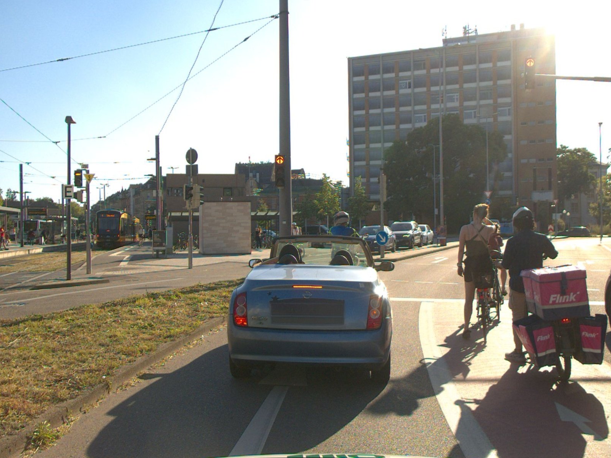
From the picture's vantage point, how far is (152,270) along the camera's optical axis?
75.6 ft

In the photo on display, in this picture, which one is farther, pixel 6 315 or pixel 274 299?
pixel 6 315

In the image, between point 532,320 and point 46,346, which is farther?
point 46,346

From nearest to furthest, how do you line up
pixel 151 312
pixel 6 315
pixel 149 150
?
pixel 151 312, pixel 6 315, pixel 149 150

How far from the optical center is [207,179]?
2828 inches

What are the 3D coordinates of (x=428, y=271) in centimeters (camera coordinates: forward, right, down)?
(2042, 407, 134)

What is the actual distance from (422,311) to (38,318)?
652cm

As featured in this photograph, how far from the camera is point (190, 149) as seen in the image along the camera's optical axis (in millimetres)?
24549

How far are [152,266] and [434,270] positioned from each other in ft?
38.1

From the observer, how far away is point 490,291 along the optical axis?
29.3 feet

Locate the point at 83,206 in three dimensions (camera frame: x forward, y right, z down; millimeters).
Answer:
(21432, -7734, -740)

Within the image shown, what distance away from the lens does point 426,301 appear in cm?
1277

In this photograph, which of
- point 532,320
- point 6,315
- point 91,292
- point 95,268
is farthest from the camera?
point 95,268

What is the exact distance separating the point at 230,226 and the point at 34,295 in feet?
65.1

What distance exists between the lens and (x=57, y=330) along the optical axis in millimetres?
8040

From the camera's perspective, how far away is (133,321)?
8.93 metres

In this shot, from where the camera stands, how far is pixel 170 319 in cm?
912

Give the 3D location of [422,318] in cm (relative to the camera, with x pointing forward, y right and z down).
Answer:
(1048, 198, 145)

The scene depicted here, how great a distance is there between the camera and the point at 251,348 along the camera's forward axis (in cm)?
580

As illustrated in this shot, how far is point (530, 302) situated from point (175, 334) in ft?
14.4

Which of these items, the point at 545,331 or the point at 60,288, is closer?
the point at 545,331

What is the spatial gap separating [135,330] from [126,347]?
1216mm

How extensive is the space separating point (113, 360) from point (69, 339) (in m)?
1.46
